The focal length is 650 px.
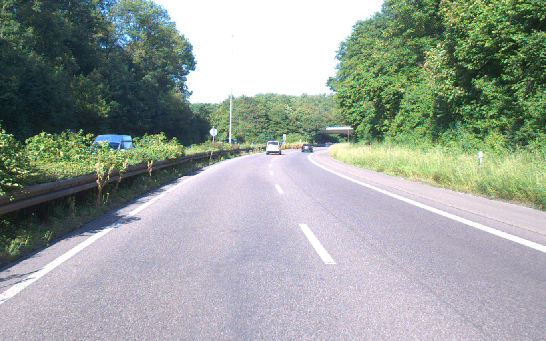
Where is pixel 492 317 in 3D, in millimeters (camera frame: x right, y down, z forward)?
(2025, 1291, 6052)

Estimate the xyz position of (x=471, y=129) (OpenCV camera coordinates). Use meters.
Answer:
(10.67, -2.09, 34.79)

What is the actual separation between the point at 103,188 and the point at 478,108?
74.4ft

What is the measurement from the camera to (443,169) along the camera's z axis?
86.0 feet

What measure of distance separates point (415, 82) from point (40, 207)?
46369mm

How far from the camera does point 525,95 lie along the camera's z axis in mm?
26979

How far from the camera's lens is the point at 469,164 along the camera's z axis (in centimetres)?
2336

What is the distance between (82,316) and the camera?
19.0 ft

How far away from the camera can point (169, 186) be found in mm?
22541

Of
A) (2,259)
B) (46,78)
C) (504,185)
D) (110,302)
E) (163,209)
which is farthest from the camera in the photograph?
(46,78)

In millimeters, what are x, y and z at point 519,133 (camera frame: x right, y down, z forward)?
(10779, -1557, 28324)

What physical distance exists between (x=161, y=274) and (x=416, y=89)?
44.4 metres

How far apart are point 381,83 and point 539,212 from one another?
40166 millimetres

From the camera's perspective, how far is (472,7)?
2988cm

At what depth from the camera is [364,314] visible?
237 inches

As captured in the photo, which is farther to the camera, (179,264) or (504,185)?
(504,185)

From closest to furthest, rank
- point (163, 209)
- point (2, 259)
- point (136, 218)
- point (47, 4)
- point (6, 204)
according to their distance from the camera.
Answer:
1. point (2, 259)
2. point (6, 204)
3. point (136, 218)
4. point (163, 209)
5. point (47, 4)

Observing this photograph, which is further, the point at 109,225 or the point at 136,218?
the point at 136,218

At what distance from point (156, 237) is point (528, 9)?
19.9 metres

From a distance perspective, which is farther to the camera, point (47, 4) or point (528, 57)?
point (47, 4)

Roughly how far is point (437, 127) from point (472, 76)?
767cm

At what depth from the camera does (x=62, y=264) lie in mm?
8034

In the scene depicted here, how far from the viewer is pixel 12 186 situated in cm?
885
